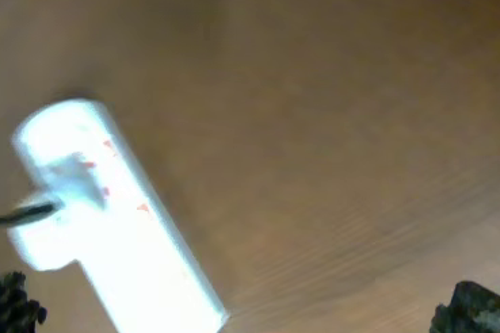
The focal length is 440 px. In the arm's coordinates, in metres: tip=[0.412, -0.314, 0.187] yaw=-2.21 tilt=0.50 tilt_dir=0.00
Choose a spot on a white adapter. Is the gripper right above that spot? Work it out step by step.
White adapter: at (111, 232)
Where the gripper would land: (339, 182)
Error right in the picture ≈ -0.153 m
Error up in the picture ≈ -0.039 m
Picture right, in the arm's axes = (cos(yaw), sin(yaw)) = (cos(-2.21), sin(-2.21)) = (-0.597, -0.803)
Picture up, in the arm's axes = (-sin(yaw), cos(yaw)) = (0.803, -0.597)
Move = error right · picture right + error up · picture up = -0.153 · (-0.597, -0.803) + (-0.039) · (0.803, -0.597) = (0.060, 0.146) m
Goal = tip + move = (0.412, -0.314) + (0.060, 0.146) = (0.472, -0.168) m
Distance to move = √(0.060² + 0.146²) = 0.158 m
Lined up (within 0.02 m)? 0.158 ≥ 0.02, so no
